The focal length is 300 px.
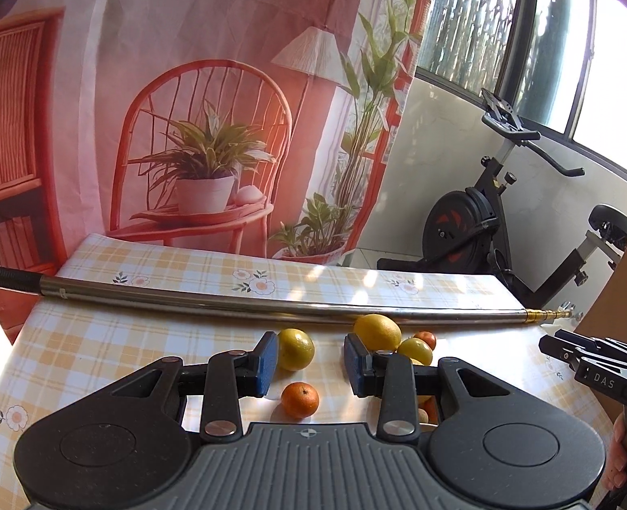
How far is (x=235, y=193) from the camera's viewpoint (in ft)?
2.212

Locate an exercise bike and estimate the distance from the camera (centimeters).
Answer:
[489, 221], 112.2 centimeters

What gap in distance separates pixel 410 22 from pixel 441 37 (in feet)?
2.527

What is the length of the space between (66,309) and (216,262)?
9.79 inches

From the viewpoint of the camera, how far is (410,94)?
127.4 centimetres

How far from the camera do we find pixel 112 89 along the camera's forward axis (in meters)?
0.362

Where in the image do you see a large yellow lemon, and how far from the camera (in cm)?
(376, 332), 35.2 cm

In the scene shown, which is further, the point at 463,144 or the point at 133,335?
the point at 463,144

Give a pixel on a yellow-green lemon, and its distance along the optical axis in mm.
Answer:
(296,349), 306 mm

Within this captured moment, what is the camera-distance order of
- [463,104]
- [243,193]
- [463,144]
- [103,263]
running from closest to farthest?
1. [103,263]
2. [243,193]
3. [463,104]
4. [463,144]

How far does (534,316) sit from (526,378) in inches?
7.74

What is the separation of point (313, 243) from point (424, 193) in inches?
34.51

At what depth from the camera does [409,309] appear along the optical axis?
1.408 feet

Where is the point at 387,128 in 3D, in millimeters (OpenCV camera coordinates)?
(254, -437, 962)

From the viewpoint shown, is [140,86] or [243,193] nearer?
[140,86]

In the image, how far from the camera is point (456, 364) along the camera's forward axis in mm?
88

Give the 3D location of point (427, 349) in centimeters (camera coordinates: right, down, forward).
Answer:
(14.1, 11.5, 34.4)

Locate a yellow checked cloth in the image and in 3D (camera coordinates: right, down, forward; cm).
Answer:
[113, 342], at (-22.9, 9.8, 28.1)

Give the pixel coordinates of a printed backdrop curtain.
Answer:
(202, 115)

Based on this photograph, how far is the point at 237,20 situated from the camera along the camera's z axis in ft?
1.423

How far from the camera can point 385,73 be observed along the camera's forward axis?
799mm

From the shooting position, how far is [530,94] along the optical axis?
126.9 centimetres

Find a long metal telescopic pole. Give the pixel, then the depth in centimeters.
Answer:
(254, 303), 36.7 centimeters
